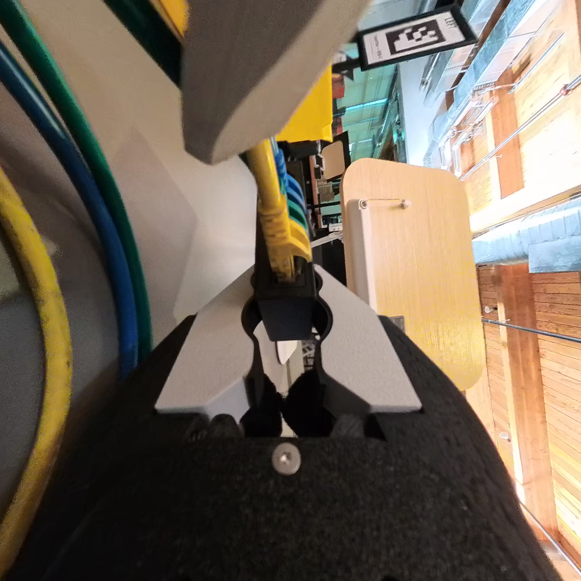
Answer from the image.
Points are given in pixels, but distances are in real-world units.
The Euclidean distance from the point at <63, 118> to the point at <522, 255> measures 337 centimetres.
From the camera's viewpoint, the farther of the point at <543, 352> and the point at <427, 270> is the point at <543, 352>.
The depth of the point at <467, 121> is 388 centimetres.
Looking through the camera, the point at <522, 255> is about 243 centimetres away.
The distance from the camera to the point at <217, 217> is 20 centimetres.
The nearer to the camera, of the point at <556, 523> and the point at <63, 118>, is the point at <63, 118>.
